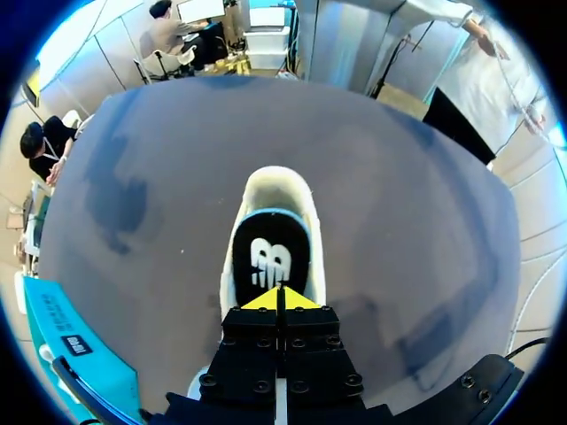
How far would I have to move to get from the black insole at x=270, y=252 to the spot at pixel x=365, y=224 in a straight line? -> approximately 162 millimeters
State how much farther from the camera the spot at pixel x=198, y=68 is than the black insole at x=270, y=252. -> approximately 1363 millimeters
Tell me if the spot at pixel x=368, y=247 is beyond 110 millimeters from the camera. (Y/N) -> Y
